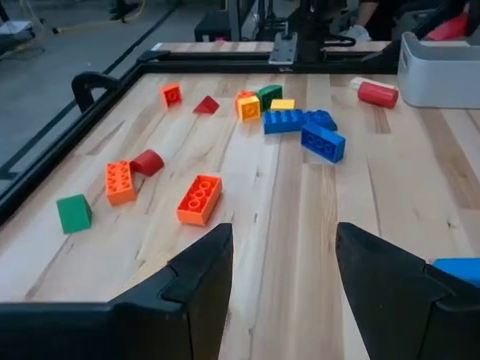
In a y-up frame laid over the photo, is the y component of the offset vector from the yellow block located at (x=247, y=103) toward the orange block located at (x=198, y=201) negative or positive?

Negative.

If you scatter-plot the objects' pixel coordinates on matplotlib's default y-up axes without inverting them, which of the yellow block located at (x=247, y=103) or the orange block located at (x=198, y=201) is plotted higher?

The orange block.

